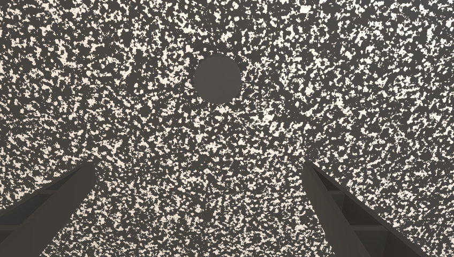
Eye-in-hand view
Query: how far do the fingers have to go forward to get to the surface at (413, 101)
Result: 24.0 cm
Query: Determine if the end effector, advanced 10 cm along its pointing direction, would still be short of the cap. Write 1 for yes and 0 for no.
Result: 1
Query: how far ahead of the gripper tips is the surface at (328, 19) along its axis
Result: 23.6 cm
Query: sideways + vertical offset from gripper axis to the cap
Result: Right 0.2 cm / up 0.1 cm
